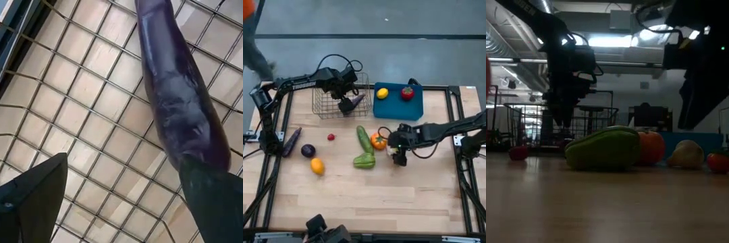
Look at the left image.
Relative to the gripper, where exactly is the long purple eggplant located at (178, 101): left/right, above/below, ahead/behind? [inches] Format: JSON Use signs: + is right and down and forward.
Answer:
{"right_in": 1.4, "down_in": -0.8, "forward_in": 1.5}
